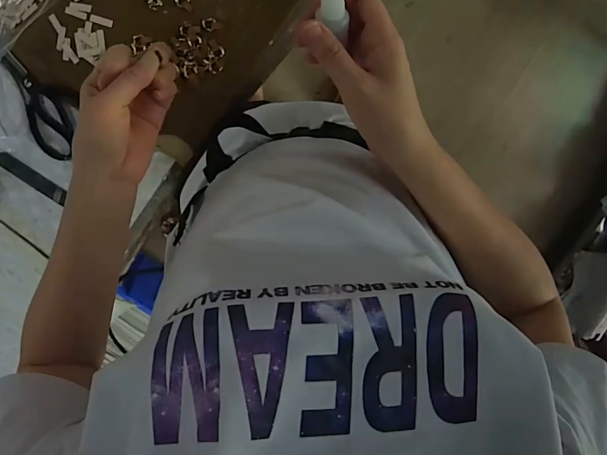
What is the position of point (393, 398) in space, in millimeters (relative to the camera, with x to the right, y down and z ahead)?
(52, 86, 207)

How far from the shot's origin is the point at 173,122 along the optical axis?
52.5 centimetres

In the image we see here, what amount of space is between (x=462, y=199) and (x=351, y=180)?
88 mm

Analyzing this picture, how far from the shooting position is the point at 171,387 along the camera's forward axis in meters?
0.195

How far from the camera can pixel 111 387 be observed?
206 millimetres

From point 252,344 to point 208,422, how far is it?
0.044m

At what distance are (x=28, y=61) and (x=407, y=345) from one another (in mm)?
561

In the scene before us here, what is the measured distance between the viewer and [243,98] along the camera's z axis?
0.522 meters

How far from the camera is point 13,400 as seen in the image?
0.826ft

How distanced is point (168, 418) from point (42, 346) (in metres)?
0.226

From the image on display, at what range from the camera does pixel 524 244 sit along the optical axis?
331 mm

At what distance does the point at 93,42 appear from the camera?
0.458 m

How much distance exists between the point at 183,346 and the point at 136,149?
0.593 ft

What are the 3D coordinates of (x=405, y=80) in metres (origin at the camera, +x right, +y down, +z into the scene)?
(0.075, -0.095, 0.279)

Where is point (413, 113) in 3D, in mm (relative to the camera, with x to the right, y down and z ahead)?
(79, -73, 285)

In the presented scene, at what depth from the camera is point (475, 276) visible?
339mm

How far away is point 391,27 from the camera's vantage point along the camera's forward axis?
27.1 cm
